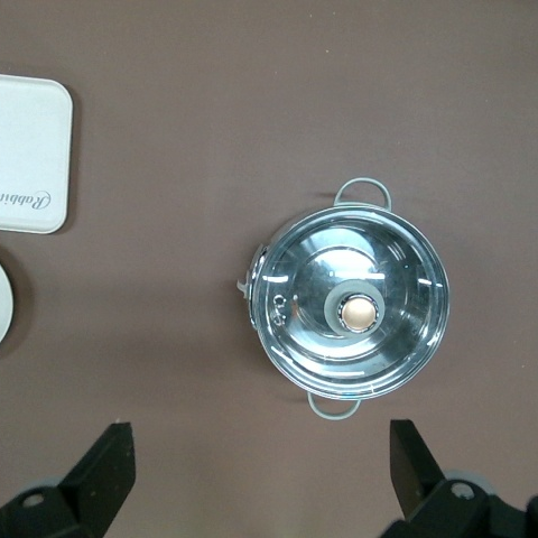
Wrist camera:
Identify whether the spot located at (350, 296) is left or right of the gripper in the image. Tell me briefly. Right!
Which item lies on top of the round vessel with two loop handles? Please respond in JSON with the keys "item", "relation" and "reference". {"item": "transparent lid", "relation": "on", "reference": "round vessel with two loop handles"}
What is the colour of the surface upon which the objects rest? Greyish brown
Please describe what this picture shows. The picture shows a round metallic pot with a clear lid on a brown surface, with two partly visible white objects at the left and black gripper fingers at the bottom.
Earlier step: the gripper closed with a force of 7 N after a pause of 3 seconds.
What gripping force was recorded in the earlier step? The recorded gripping force was 7 N.
